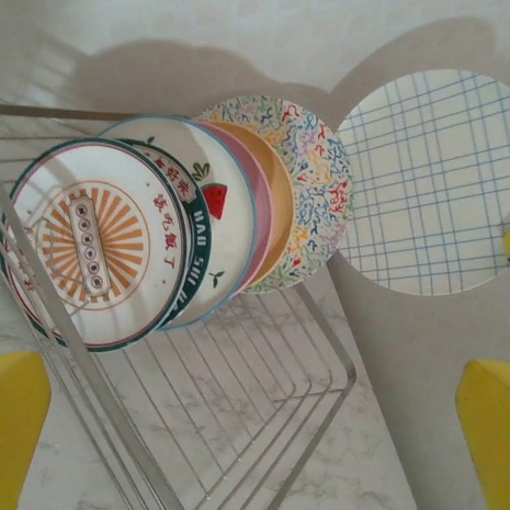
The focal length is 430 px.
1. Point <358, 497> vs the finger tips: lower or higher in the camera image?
In the camera image, point <358, 497> appears lower than the finger tips.
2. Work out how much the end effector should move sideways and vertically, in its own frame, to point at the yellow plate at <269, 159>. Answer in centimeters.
To line the gripper up with the yellow plate at <269, 159> in its own frame, it should move 1.3 centimeters to the right and 7.0 centimeters down.
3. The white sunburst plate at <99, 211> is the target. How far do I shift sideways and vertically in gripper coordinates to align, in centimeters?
You'd move 13.6 centimeters to the left and 8.4 centimeters down.
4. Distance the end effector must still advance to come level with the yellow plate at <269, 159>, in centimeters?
About 36.5 centimeters along the axis.
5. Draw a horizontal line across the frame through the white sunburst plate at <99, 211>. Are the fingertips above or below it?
The fingertips appear below the white sunburst plate at <99, 211> in the frame.
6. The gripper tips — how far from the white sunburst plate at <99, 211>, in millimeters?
309 millimeters away.
